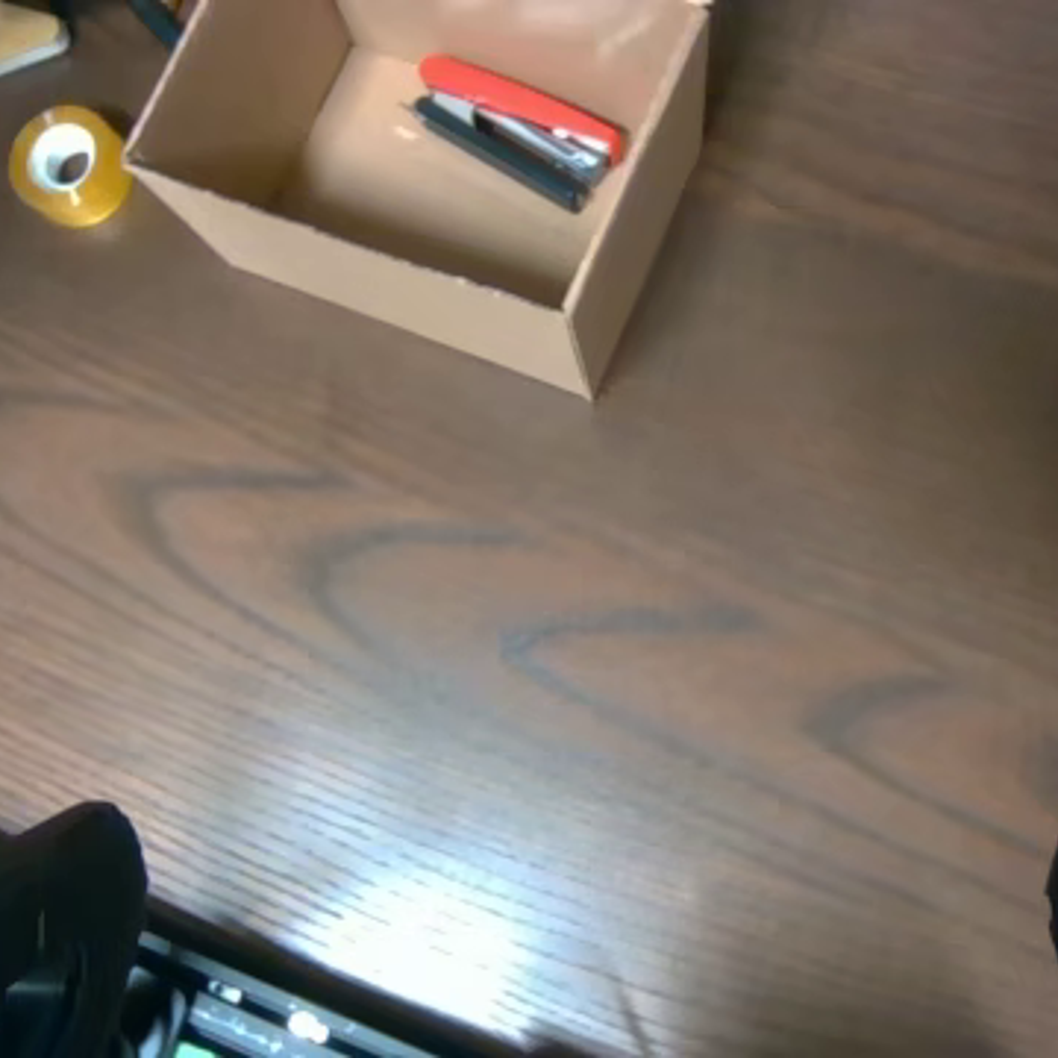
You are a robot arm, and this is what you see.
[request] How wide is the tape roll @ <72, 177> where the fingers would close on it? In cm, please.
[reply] 5.8cm
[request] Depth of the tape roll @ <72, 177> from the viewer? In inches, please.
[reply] 18.7in
